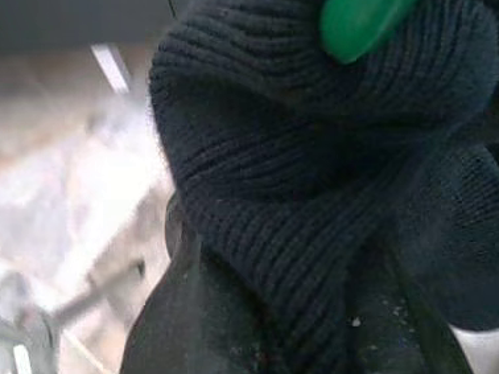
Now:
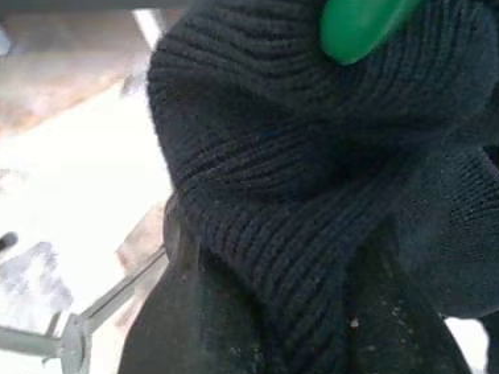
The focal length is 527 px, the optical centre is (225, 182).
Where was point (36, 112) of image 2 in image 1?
[5, 154]
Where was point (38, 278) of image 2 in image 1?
[11, 304]
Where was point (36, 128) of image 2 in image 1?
[5, 169]
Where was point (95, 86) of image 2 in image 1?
[62, 127]
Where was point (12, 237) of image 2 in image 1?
out of view
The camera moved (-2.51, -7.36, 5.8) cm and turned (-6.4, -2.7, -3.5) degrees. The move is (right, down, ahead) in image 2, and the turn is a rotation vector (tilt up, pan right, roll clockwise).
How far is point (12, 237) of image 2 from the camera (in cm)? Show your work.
In image 1: out of view, so can't triangulate
Depth ≈ 95.6 cm
